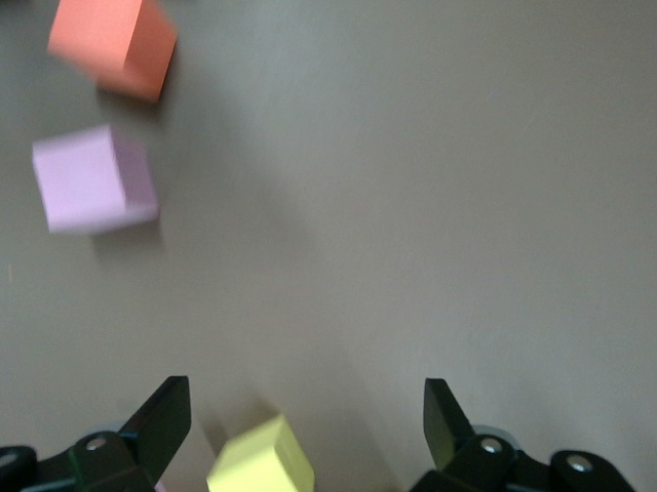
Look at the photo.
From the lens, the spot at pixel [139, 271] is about 0.358 m away.
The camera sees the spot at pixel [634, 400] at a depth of 0.355 m.
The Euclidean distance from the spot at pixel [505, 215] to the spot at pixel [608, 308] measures 0.125 m.
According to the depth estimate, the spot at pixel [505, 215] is 0.356 m from the camera.
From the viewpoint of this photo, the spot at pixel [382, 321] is 0.357 m away.
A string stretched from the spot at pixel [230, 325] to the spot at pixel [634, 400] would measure 0.370 m.
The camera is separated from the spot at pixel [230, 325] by 0.358 m.
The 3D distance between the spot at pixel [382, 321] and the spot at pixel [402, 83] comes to 0.215 m.
